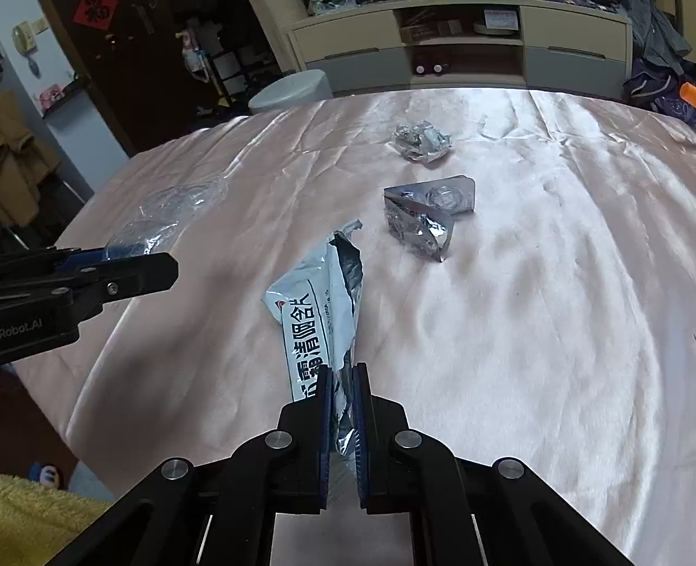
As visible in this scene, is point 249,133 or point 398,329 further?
point 249,133

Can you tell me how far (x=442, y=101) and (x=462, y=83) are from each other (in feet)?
3.66

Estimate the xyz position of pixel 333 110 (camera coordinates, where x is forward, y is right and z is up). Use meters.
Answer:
(0.404, -0.017, 0.230)

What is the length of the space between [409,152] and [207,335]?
22.3cm

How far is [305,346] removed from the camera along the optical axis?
147 mm

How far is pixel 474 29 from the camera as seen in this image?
1.05 metres

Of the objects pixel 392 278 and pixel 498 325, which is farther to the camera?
pixel 392 278

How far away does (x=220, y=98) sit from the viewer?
6.133ft

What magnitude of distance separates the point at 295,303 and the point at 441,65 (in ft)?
4.86

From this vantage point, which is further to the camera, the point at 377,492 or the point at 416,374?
the point at 416,374

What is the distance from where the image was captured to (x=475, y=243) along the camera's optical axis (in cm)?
20.2

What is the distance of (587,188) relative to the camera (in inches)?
8.06

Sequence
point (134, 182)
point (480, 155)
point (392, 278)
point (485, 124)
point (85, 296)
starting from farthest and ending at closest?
point (134, 182) > point (485, 124) > point (480, 155) > point (392, 278) > point (85, 296)

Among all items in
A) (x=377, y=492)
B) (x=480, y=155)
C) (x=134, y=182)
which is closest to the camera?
(x=377, y=492)

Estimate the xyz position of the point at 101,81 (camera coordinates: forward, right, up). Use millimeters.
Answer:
(1246, -1389, 1173)

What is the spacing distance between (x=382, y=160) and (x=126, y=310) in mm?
271

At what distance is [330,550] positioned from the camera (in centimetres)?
11.3

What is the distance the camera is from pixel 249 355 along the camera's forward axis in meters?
0.19

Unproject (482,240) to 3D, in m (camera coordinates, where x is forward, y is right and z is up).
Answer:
(0.201, 0.086, 0.027)

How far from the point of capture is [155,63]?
158.4 cm

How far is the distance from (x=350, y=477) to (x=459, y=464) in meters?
0.08

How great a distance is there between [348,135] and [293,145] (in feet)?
0.22

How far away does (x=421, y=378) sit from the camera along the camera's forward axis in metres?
0.16
